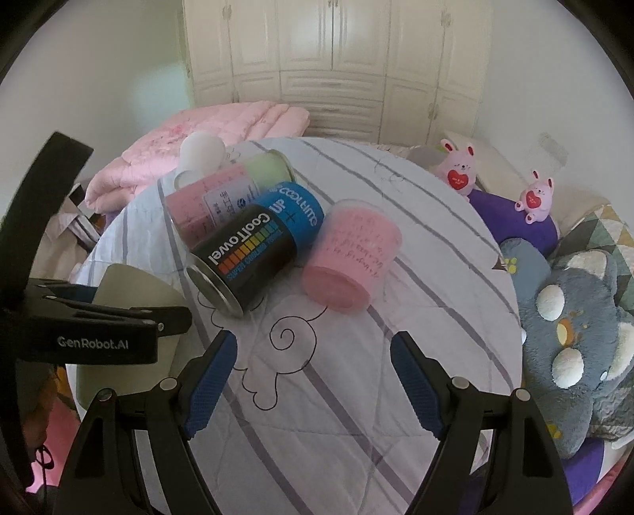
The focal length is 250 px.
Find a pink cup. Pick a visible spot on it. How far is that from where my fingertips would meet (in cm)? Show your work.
Where the fingertips would meet: pixel (314, 338), depth ≈ 12.9 cm
Pink cup: pixel (355, 249), depth ≈ 16.3 cm
Forward = object depth − fingertip depth = 16.3 − 12.9 = 3.4 cm
Right of the fingertips ≈ 2.8 cm
Down from the fingertips ≈ -5.1 cm
Straight-line distance = √(forward² + right² + down²) = √(3.4² + 2.8² + (-5.1)²) = 6.7 cm
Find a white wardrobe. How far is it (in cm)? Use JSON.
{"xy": [397, 72], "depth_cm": 123.8}
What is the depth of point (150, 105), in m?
1.874
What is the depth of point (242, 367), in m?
0.163
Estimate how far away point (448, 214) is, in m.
0.271
